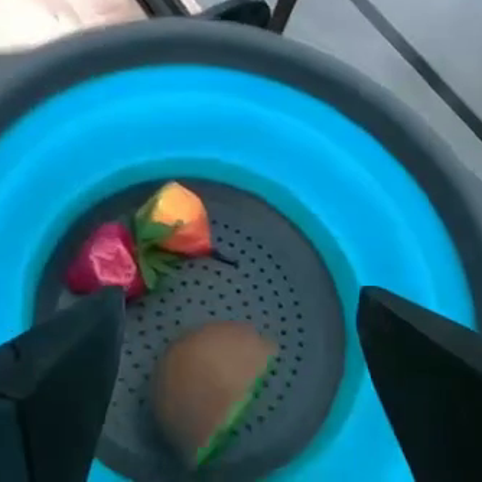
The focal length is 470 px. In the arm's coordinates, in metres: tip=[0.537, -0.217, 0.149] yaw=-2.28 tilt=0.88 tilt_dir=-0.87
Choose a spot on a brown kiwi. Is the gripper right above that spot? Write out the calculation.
Brown kiwi: pixel (209, 374)
Where the gripper would land: (193, 369)
Offset right in the image ≈ 0.006 m
Offset up in the image ≈ -0.002 m
Image right, in the arm's axes = (cos(yaw), sin(yaw)) = (cos(-2.28), sin(-2.28)) = (-0.651, -0.759)
Image up, in the arm's axes = (-sin(yaw), cos(yaw)) = (0.759, -0.651)
Move = offset right × image right + offset up × image up = 0.006 × (-0.651, -0.759) + (-0.002) × (0.759, -0.651) = (-0.005, -0.003) m
Target = tip + move = (0.537, -0.217) + (-0.005, -0.003) = (0.532, -0.220) m
Length of the move = √((-0.005)² + (-0.003)²) = 0.006 m
Lined up (within 0.02 m)? 0.006 < 0.02, so yes
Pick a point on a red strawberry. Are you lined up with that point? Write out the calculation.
Red strawberry: pixel (101, 263)
Where the gripper would land: (193, 369)
Offset right in the image ≈ -0.036 m
Offset up in the image ≈ 0.042 m
Image right, in the arm's axes = (cos(yaw), sin(yaw)) = (cos(-2.28), sin(-2.28)) = (-0.651, -0.759)
Image up, in the arm's axes = (-sin(yaw), cos(yaw)) = (0.759, -0.651)
Move = offset right × image right + offset up × image up = -0.036 × (-0.651, -0.759) + 0.042 × (0.759, -0.651) = (0.055, 0.000) m
Target = tip + move = (0.537, -0.217) + (0.055, 0.000) = (0.592, -0.217) m
Length of the move = √(0.055² + 0.000²) = 0.055 m
Lined up (within 0.02 m)? 0.055 ≥ 0.02, so no
